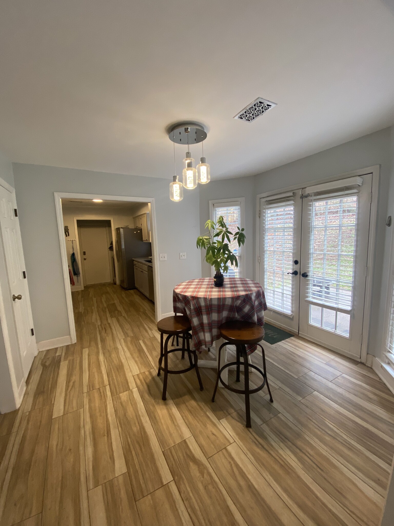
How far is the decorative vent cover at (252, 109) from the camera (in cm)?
156.4
